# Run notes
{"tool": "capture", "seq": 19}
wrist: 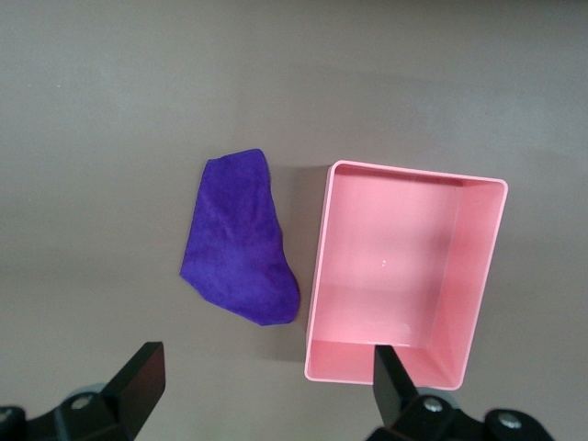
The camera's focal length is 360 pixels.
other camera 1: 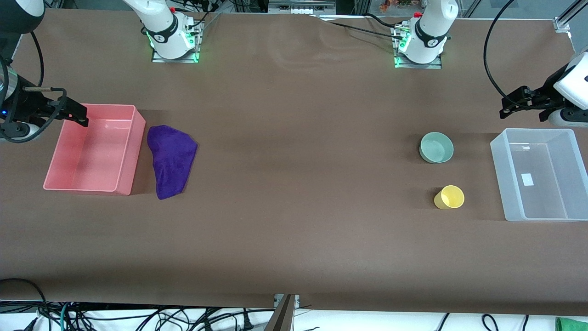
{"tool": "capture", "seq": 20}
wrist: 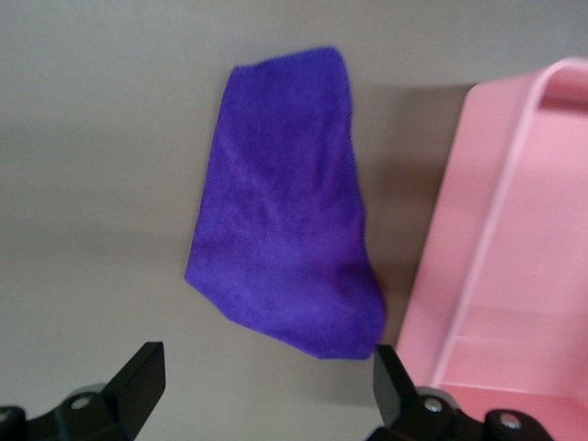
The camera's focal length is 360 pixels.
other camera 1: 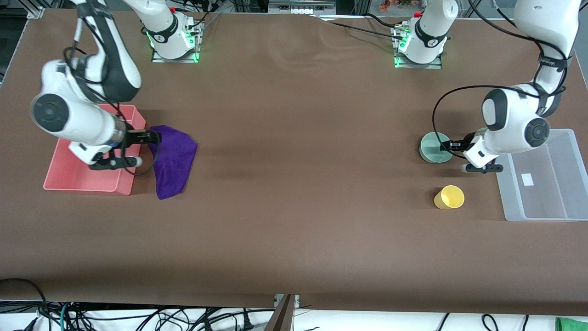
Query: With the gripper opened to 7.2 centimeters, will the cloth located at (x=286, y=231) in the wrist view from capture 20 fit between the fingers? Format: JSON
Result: {"result": false}
